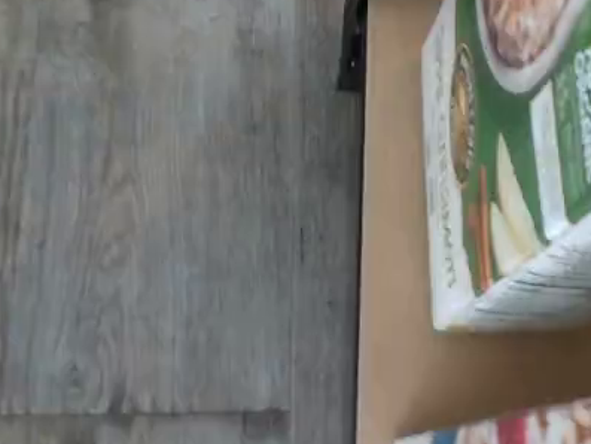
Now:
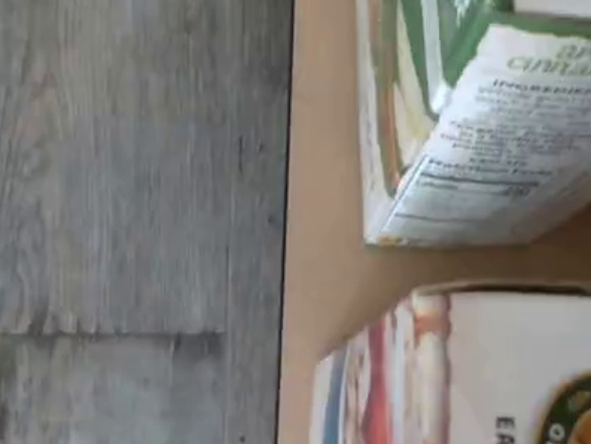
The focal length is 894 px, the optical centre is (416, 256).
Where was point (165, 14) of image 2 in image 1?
[233, 116]
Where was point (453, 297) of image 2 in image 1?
out of view
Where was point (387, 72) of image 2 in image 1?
[481, 192]
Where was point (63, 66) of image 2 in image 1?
[140, 164]
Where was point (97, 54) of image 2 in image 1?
[171, 153]
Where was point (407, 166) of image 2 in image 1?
[504, 274]
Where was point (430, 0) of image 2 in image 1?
[548, 150]
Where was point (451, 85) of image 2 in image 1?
[572, 223]
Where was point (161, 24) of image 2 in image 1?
[229, 126]
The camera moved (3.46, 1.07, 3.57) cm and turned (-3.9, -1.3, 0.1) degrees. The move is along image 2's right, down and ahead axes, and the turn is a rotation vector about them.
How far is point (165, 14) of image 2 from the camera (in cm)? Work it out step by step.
Match in image 1: (233, 116)
Lens distortion: small
Corrected for the turn = (233, 116) rotated by (3.9, 1.3, -0.1) degrees = (251, 54)
Shift in x = 251 - 165 = 86 px
Pixels from centre = 251 - 416 = -165 px
Depth = (focal length × move right - pixels from centre × move ahead) / shift = (894 × 3.46 - (-165) × 3.57) / 86 = (3093.24 - (-589.05)) / 86 = 3682.29 / 86 = 42.8 cm
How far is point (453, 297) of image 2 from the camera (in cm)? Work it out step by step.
Match in image 1: out of view, so can't triangulate
Estimated depth ≈ 13.1 cm
